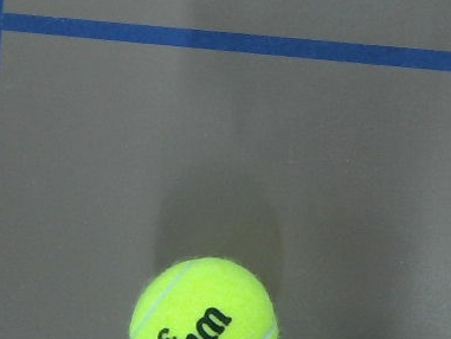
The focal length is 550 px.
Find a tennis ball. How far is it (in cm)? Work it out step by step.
Position in the image: (204, 321)
Opposite edges: (133, 316), (275, 316)
Apparent size = 275 - 133 = 142 px
Actual size: about 6.5 cm
Depth = focal length * actual size / apparent size = 550 * 6.5 / 142 = 25.2 cm
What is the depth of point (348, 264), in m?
0.287
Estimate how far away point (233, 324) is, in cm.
23.6
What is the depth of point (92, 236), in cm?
30.4
